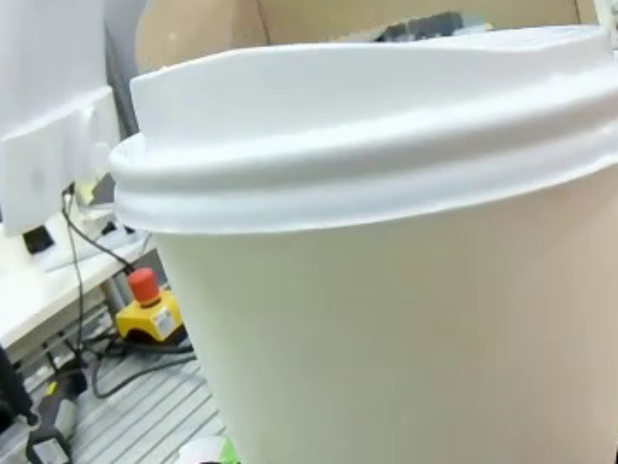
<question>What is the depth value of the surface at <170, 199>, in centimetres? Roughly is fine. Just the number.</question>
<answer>8</answer>
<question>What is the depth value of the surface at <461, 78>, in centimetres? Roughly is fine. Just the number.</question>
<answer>6</answer>
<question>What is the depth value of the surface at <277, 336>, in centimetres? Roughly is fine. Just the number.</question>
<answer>8</answer>
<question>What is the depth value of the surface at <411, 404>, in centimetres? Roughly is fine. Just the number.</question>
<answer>7</answer>
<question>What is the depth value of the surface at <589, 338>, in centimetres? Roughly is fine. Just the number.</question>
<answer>8</answer>
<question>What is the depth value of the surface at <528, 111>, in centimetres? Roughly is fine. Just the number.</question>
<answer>6</answer>
